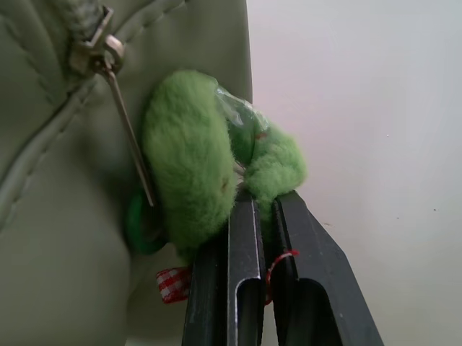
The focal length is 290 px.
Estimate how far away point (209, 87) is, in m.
0.07
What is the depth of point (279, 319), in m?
0.07
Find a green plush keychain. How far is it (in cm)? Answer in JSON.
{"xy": [201, 130], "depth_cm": 6.5}
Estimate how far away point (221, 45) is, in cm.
8.3
